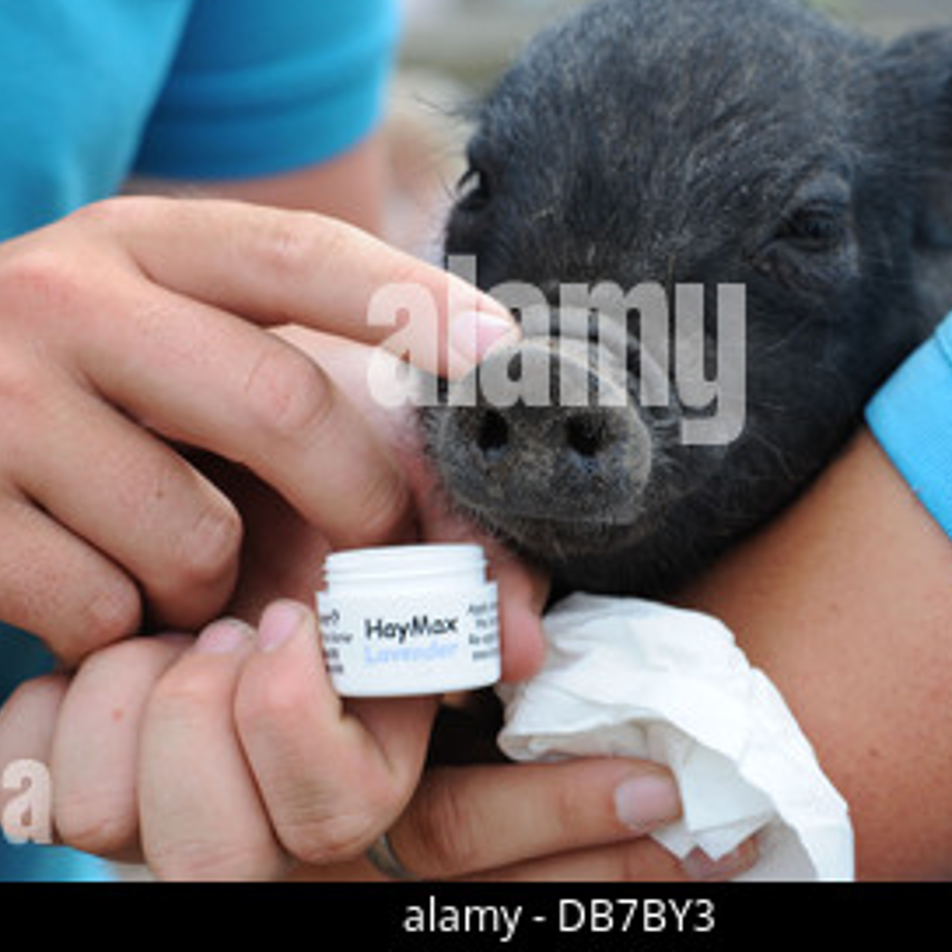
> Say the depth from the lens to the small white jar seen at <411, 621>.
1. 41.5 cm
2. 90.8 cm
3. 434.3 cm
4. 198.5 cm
1
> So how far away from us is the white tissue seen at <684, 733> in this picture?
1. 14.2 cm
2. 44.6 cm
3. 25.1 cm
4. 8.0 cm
2
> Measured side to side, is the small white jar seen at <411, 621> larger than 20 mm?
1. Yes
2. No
1
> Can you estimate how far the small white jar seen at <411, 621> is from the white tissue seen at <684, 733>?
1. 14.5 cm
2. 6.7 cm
2
